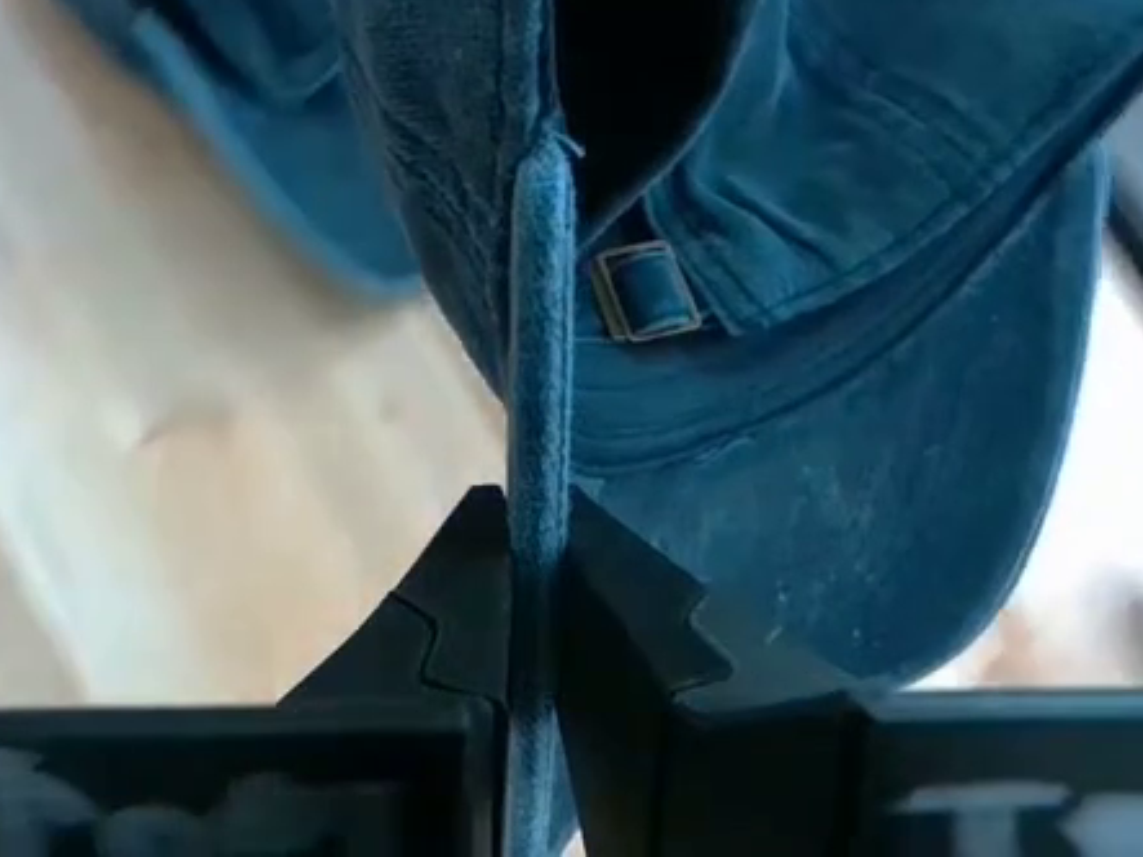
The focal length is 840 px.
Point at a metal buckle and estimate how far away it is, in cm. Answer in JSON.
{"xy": [641, 290], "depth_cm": 17.4}
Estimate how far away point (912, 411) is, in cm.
18.2
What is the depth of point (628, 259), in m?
0.174
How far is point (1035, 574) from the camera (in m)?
0.404
